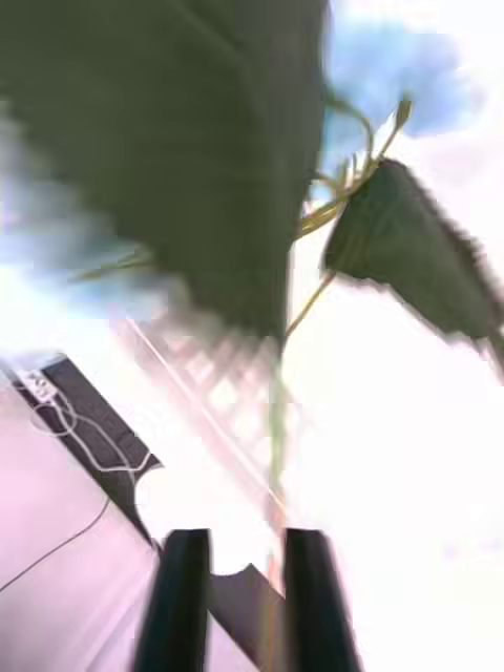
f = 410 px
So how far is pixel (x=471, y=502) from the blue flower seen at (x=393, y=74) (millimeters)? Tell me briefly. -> ~302 mm
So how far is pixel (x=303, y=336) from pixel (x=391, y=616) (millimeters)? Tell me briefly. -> ~314 mm
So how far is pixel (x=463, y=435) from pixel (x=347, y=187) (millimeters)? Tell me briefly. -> ~192 mm
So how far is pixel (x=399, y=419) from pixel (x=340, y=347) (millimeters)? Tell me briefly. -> ~71 mm
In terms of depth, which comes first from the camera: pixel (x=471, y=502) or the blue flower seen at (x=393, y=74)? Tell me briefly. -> The closer one is the blue flower seen at (x=393, y=74).
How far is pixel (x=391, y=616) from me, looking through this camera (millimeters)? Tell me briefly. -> Close to 409 mm.
